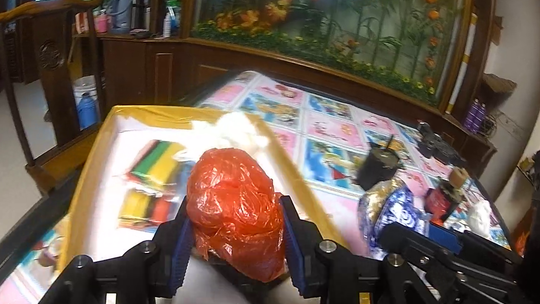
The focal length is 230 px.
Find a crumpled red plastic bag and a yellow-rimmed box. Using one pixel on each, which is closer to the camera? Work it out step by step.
Crumpled red plastic bag: pixel (234, 207), depth: about 9.5 cm
Yellow-rimmed box: pixel (94, 158), depth: about 21.7 cm
Depths: 9.5 < 21.7
Closer: crumpled red plastic bag
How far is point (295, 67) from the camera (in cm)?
128.7
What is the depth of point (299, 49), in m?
1.317
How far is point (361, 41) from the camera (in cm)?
119.2
